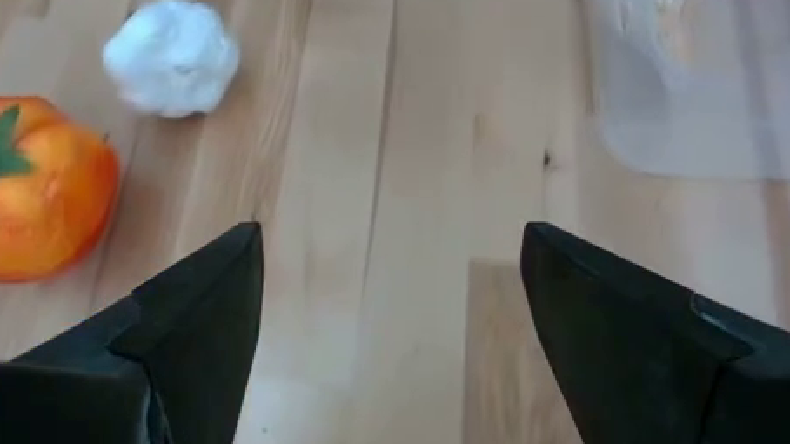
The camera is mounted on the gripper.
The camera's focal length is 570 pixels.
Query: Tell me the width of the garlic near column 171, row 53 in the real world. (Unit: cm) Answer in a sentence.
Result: The garlic near column 171, row 53 measures 5.5 cm across.
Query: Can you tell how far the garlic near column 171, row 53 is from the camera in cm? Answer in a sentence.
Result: From the viewpoint of this photo, the garlic near column 171, row 53 is 24.9 cm away.
